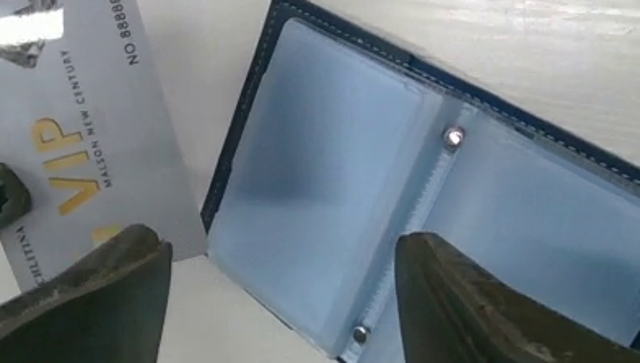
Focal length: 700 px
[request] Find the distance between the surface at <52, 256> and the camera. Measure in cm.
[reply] 19.2 cm
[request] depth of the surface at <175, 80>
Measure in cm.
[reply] 27.6 cm
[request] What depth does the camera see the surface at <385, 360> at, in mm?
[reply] 225 mm
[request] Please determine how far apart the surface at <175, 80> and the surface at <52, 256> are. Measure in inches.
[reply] 4.1 in
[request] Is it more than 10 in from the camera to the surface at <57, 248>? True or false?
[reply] false
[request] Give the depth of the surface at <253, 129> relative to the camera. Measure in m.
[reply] 0.248 m
